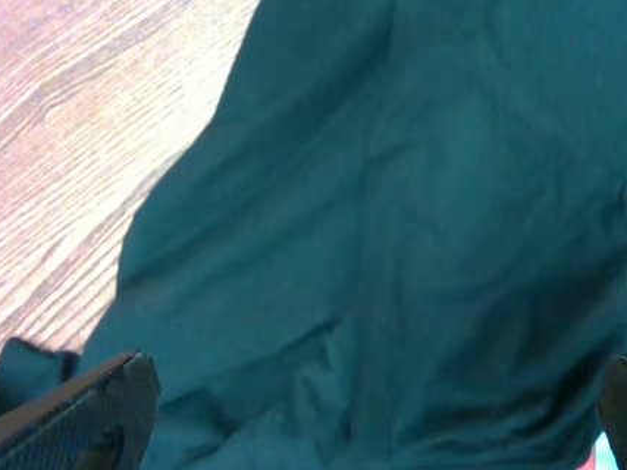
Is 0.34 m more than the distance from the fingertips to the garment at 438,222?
Yep
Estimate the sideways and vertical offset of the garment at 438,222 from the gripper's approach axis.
0.034 m right and 0.053 m down
